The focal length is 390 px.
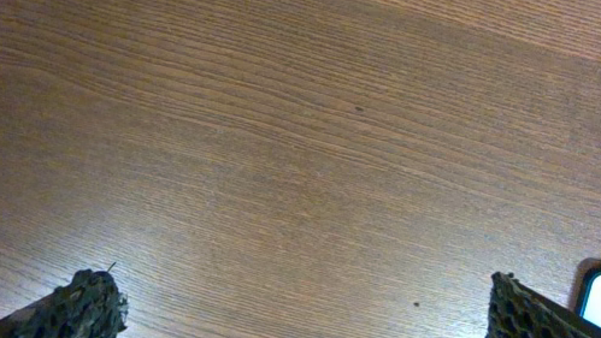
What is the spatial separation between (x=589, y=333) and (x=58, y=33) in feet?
1.044

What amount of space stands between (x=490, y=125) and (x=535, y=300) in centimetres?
20.3

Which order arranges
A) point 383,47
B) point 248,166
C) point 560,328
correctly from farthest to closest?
1. point 248,166
2. point 383,47
3. point 560,328

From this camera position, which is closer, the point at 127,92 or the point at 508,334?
the point at 508,334

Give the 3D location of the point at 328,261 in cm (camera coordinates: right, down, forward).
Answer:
(2.0, 6.6, 28.1)

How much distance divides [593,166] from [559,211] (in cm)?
3.7

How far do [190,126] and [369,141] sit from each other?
123 mm

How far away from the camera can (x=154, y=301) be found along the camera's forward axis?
0.971ft

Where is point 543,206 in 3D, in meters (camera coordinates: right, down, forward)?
(0.168, 0.026, 0.263)

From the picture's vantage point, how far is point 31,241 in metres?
0.295

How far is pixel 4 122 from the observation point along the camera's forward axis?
281 millimetres

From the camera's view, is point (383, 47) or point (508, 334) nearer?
point (508, 334)

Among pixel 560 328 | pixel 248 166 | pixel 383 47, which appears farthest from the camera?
pixel 248 166

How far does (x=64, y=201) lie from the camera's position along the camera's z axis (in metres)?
0.287

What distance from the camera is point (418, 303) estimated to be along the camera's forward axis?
0.925 ft

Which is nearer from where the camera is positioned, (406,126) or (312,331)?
(406,126)

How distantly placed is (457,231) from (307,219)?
10.5 centimetres

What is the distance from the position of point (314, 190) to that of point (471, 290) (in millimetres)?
134

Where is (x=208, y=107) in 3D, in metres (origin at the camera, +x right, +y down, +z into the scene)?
(-0.062, -0.042, 0.268)

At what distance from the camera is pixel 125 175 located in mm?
281

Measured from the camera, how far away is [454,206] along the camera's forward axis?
268 millimetres

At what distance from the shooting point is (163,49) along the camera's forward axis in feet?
0.865

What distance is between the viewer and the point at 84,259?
29.4 centimetres
